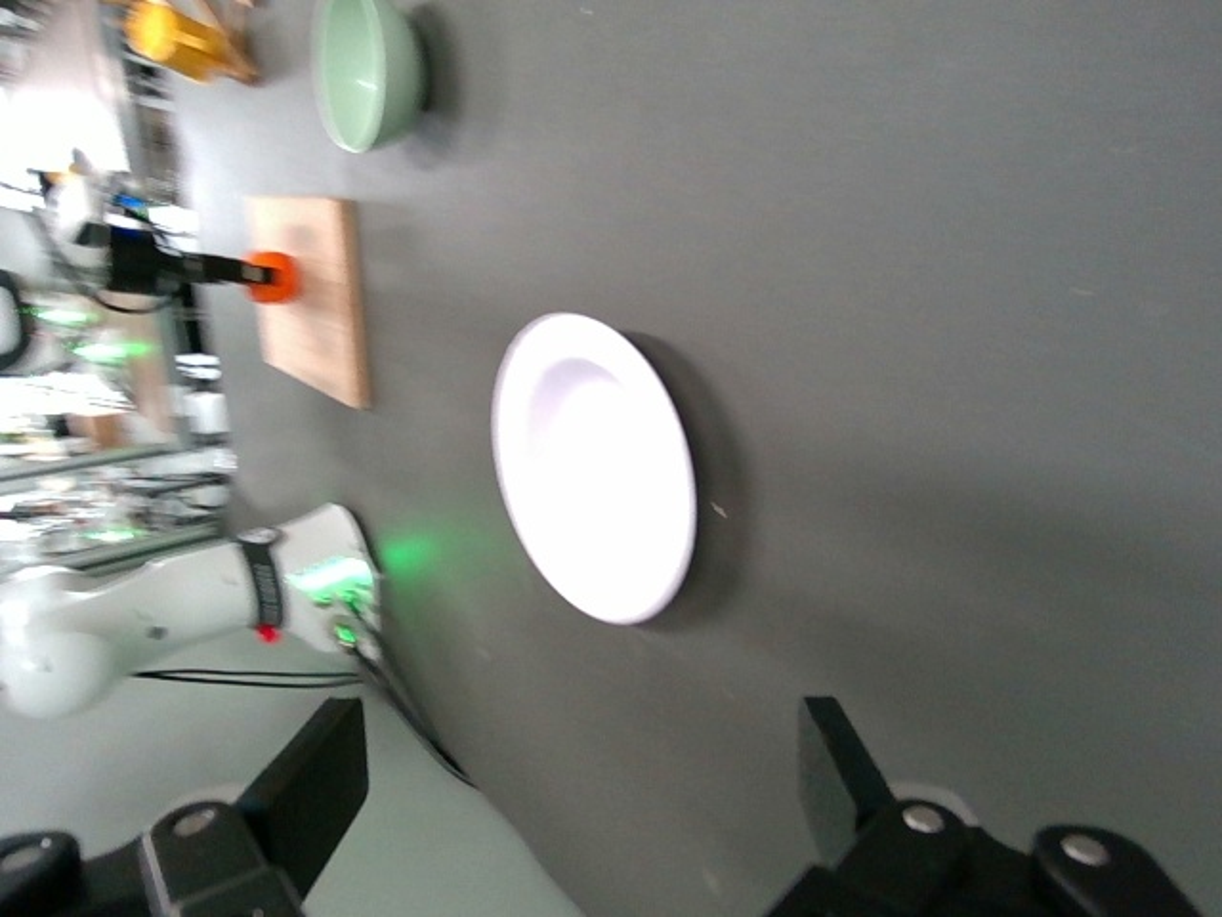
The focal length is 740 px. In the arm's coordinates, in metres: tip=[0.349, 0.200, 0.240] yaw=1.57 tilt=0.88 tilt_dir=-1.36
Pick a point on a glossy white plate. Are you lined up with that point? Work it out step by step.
Glossy white plate: pixel (592, 453)
Going straight down, the gripper lands at: (1028, 489)
Error right in the image: about -0.295 m
Error up in the image: about -0.041 m, after correcting for the viewing angle (in raw pixels, the point is above the landing spot)
Image right, in the arm's axes = (cos(yaw), sin(yaw)) = (cos(1.57), sin(1.57)) = (0.001, 1.000)
Image up, in the arm's axes = (-sin(yaw), cos(yaw)) = (-1.000, 0.001)
Move = error right * image right + error up * image up = -0.295 * (0.001, 1.000) + (-0.041) * (-1.000, 0.001) = (0.041, -0.295) m
Target = tip + move = (0.349, 0.200) + (0.041, -0.295) = (0.390, -0.095) m
Distance to move = sqrt(0.041^2 + (-0.295)^2) = 0.298 m
Lined up (within 0.02 m)? 0.298 >= 0.02, so no
